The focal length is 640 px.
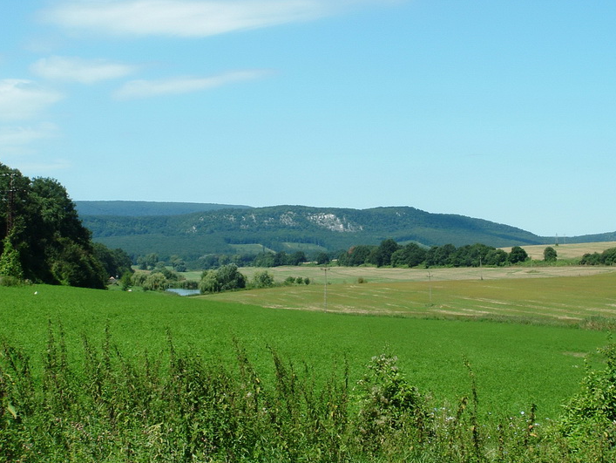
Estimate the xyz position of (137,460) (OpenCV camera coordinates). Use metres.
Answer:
(-1.41, 1.89, 5.25)

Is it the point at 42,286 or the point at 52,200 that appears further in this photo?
the point at 52,200

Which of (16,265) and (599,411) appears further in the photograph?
(16,265)

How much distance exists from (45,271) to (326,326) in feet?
112

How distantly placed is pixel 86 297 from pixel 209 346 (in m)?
15.7

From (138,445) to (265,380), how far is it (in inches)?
491

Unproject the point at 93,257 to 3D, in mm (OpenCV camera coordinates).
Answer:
(-24167, 2952, 71675)

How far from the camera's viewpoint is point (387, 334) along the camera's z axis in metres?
38.0

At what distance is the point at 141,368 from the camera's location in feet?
26.9

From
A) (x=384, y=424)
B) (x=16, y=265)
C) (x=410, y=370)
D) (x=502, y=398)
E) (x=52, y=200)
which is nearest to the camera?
(x=384, y=424)

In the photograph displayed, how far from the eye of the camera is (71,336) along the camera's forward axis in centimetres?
2162

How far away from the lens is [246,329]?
102ft

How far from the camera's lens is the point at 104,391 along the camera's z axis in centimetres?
720

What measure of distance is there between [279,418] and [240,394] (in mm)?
578

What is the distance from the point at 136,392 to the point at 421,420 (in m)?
3.24

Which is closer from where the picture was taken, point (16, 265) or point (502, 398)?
point (502, 398)

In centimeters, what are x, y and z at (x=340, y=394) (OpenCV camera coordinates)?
(39, 195, 762)

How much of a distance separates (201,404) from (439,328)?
127 feet

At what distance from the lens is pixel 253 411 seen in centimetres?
667

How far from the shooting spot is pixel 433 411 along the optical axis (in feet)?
27.1

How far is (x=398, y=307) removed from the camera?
6564 centimetres

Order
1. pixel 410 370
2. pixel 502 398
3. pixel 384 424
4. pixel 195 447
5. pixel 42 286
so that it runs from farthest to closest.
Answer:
1. pixel 42 286
2. pixel 410 370
3. pixel 502 398
4. pixel 384 424
5. pixel 195 447

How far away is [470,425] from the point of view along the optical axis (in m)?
7.18
